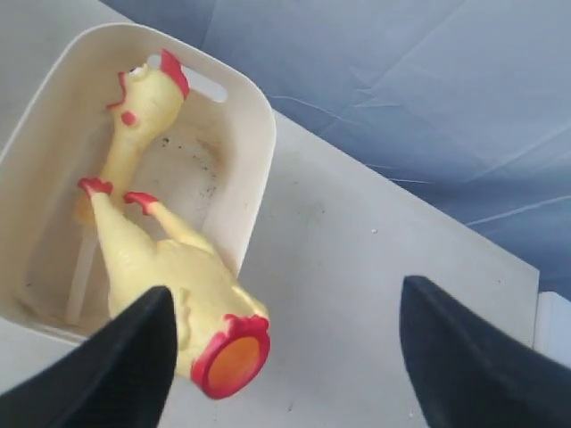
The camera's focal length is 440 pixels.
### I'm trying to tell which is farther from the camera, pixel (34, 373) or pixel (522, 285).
Pixel (522, 285).

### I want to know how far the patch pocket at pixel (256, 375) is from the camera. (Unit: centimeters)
No patch pocket in view.

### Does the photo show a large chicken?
Yes.

